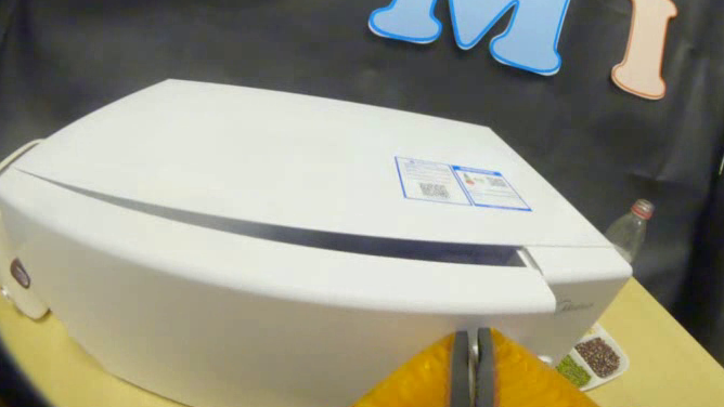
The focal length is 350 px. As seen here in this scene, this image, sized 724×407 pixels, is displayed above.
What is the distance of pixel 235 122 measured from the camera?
0.267 m

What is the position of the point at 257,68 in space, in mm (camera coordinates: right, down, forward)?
(-178, -229, 494)

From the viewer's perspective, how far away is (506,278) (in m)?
0.144

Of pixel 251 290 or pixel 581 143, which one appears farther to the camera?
pixel 581 143

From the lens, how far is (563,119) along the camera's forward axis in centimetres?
56.2

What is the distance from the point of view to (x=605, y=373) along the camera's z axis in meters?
0.335

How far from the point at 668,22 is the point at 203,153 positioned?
914 mm

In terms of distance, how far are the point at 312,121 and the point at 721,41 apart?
1027mm

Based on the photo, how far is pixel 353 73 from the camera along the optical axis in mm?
515

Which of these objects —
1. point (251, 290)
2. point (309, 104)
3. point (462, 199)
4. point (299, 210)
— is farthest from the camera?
point (309, 104)

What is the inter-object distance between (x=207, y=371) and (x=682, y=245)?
1.068 meters

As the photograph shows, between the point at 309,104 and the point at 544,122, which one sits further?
the point at 544,122

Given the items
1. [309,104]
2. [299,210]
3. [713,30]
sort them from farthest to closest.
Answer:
[713,30] > [309,104] > [299,210]

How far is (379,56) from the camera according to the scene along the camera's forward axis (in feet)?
1.658

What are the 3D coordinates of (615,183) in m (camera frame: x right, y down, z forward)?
(0.548, -0.044, 0.611)

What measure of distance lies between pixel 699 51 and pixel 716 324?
0.880 meters

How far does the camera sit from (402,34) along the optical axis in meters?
0.486

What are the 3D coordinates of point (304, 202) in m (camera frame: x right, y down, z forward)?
(-0.031, 0.000, 0.183)

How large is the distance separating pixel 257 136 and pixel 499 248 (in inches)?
7.45

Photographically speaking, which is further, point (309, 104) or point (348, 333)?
point (309, 104)

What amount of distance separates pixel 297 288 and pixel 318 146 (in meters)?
0.148

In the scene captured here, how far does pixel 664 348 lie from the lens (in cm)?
37.4

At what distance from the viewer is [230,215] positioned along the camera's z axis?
162 mm
